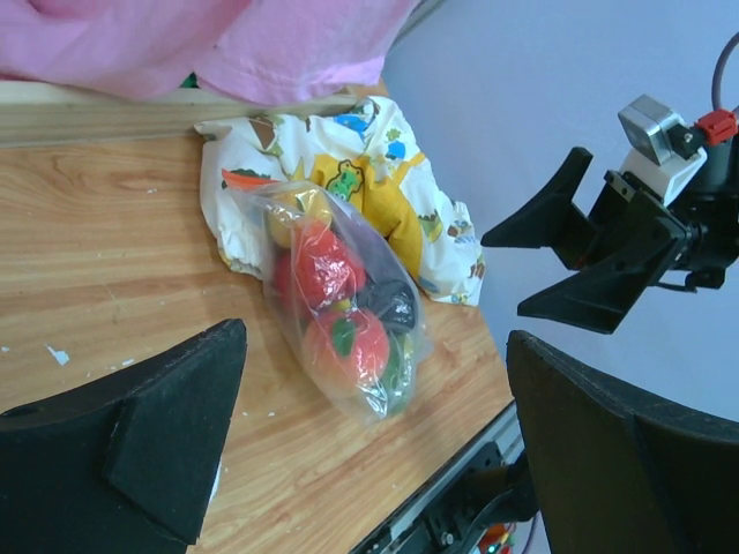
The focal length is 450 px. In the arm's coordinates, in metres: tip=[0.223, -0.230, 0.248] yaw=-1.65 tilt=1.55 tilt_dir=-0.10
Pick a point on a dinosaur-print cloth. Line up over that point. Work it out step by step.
Dinosaur-print cloth: at (360, 152)
Going straight down, the gripper lands at: (100, 466)
Offset right in the picture ≈ 0.130 m
Offset up in the picture ≈ 0.381 m
Picture right, in the arm's axes = (cos(yaw), sin(yaw)) = (cos(-1.65), sin(-1.65)) = (-0.079, -0.997)
Picture up, in the arm's axes = (-sin(yaw), cos(yaw)) = (0.997, -0.079)
Move = offset right × picture right + offset up × picture up = 0.130 × (-0.079, -0.997) + 0.381 × (0.997, -0.079) = (0.370, -0.160) m
New position = tip + move = (0.223, -0.230) + (0.370, -0.160) = (0.593, -0.390) m
Distance to move = √(0.370² + (-0.160)²) = 0.403 m
Lined up to begin with (within 0.02 m)? 0.403 ≥ 0.02, so no
